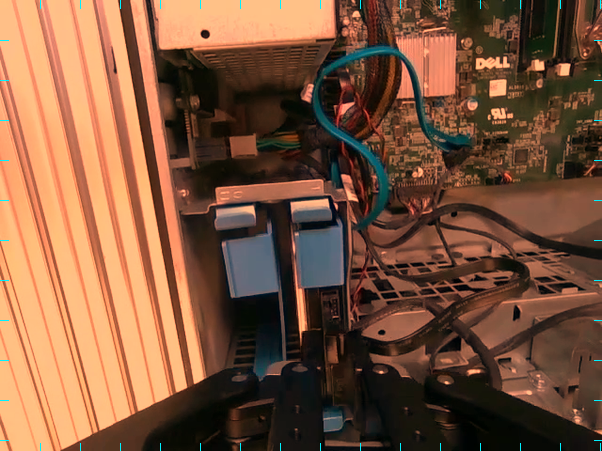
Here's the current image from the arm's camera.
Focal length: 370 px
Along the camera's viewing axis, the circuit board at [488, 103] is 0.287 metres out.
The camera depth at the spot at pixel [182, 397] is 0.088 metres.
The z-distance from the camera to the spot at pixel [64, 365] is 0.322 metres.
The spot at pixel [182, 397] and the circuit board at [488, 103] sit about 0.298 metres from each other.
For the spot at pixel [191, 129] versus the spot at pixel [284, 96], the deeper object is the spot at pixel [284, 96].
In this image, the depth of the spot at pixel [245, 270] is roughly 0.161 metres.
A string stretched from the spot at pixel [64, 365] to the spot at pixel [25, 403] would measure 0.051 metres.
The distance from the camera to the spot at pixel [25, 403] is 0.327 metres.
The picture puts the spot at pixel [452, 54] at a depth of 0.271 metres.
